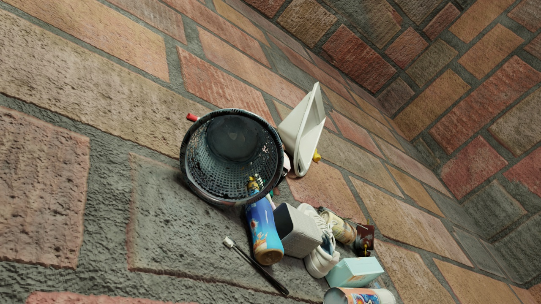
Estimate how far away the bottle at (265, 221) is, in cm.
90.1
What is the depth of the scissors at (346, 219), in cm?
116.2
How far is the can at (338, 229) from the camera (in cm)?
113.8
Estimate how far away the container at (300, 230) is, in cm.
93.4
